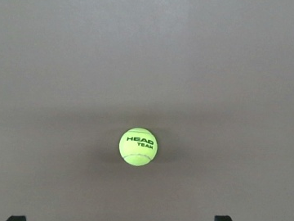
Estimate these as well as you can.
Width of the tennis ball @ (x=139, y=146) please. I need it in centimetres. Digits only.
6.8
